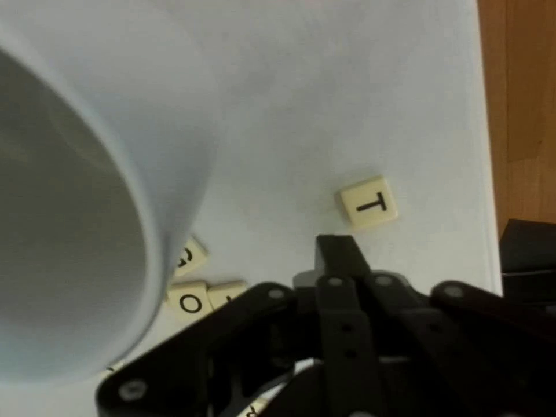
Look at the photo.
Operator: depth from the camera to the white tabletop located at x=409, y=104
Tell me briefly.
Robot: 0.156 m, roughly.
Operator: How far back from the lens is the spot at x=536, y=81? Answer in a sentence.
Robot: It's about 0.748 m away.
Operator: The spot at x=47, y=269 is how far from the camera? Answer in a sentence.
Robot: It's about 0.118 m away.
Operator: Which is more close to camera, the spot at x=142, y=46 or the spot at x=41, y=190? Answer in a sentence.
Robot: The spot at x=142, y=46 is the nearer one.
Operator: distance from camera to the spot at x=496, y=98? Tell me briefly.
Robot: Approximately 0.768 m.
